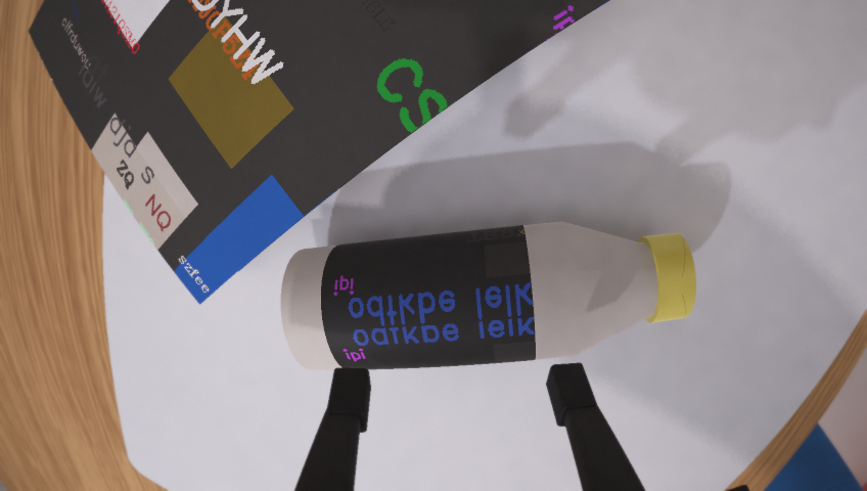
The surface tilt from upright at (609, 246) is 19°.
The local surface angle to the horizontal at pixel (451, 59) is 0°.
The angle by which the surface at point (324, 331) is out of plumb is 82°.
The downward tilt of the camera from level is 68°.
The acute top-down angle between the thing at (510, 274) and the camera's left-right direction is 9°.
